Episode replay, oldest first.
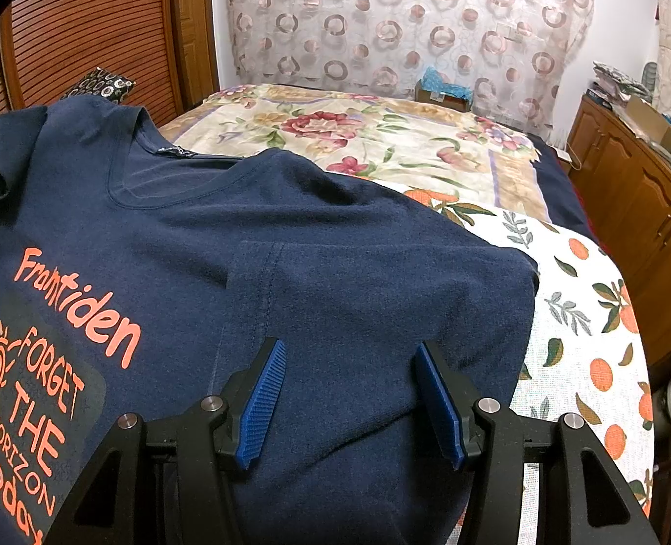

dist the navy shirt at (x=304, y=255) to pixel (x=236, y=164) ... 4 inches
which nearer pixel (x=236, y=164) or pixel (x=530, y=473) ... pixel (x=530, y=473)
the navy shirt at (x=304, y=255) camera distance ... 5 inches
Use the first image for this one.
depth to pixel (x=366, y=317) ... 5 inches
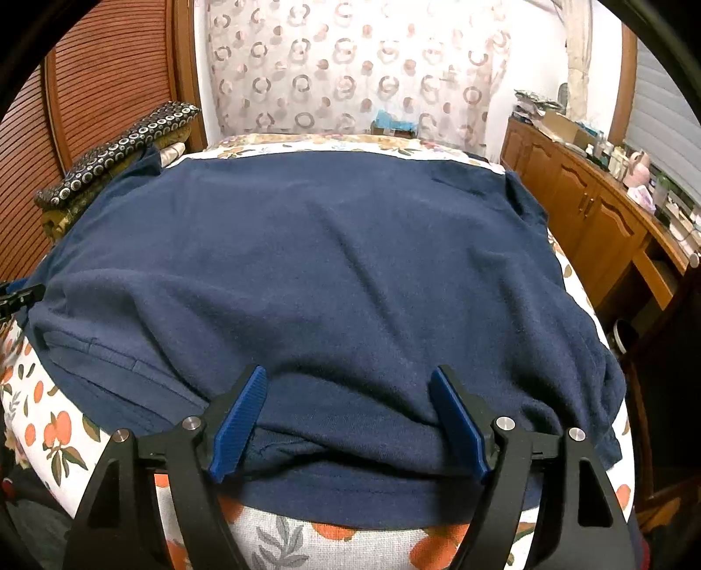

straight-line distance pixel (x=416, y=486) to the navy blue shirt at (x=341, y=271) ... 5 inches
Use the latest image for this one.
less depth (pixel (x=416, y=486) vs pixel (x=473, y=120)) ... pixel (x=416, y=486)
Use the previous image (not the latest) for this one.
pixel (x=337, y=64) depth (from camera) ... 60 inches
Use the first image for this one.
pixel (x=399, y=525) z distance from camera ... 3 inches
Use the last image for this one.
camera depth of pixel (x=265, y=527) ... 3 inches
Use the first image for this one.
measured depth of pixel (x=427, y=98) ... 54 inches
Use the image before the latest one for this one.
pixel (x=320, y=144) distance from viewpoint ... 30 inches
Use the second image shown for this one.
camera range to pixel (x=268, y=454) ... 4 inches
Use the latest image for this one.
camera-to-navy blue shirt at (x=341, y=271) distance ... 6 inches
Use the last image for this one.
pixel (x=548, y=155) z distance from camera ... 42 inches
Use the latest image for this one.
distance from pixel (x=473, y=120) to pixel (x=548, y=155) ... 27 inches
